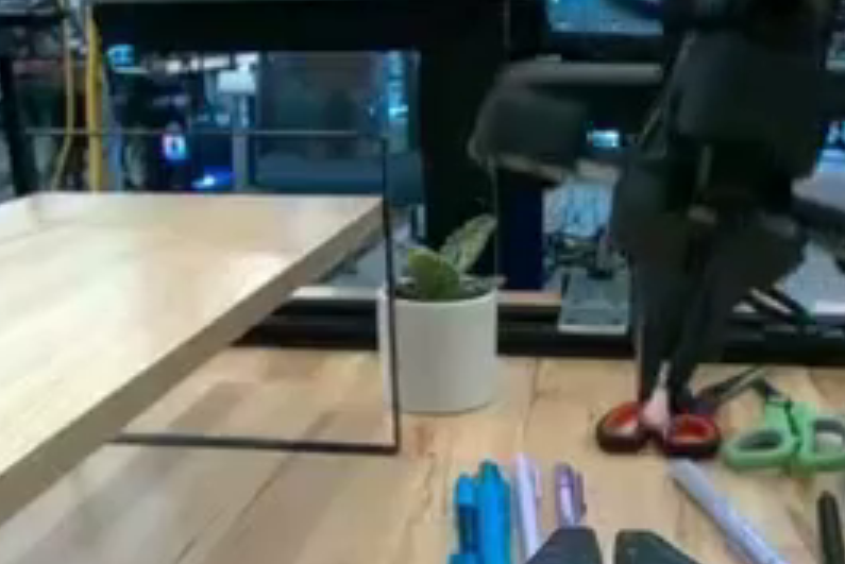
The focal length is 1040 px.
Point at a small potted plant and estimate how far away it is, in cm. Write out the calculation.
Location: (441, 307)
Edges: (443, 250), (443, 412)
Size in pixels = 412 - 250 = 162 px
Physical size ≈ 10.3 cm
Distance from the camera = focal length × physical size / size in pixels = 1040 × 10.3 / 162 = 66.1 cm
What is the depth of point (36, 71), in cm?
355.7
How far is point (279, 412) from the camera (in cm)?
66.3
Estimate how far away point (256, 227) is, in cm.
47.5
